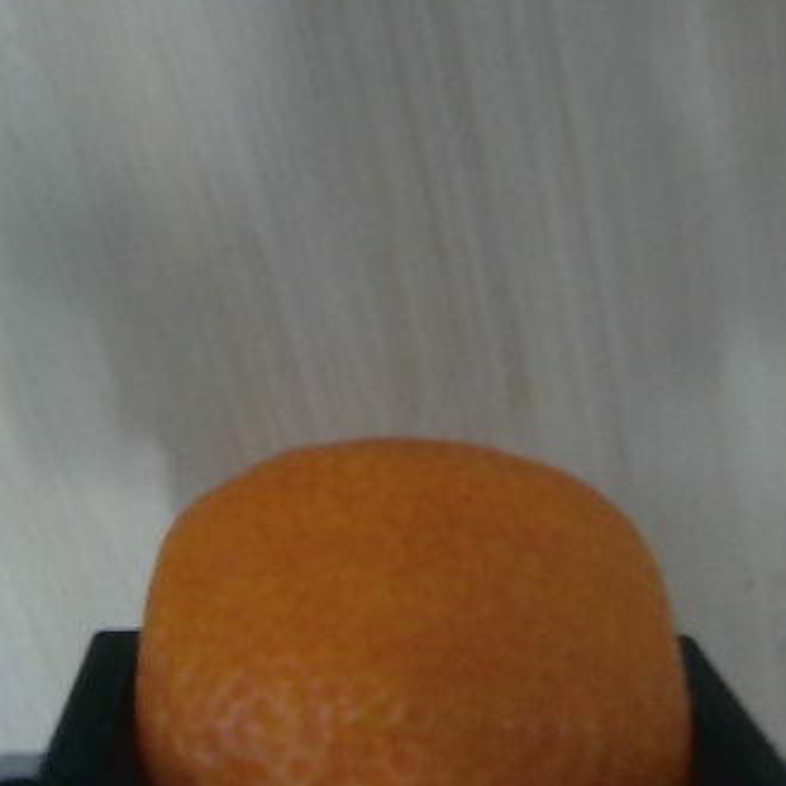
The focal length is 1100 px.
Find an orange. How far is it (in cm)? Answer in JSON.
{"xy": [410, 665], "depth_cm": 11.4}
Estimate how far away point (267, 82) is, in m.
0.164
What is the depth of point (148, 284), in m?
0.175
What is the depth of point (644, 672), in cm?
12.1
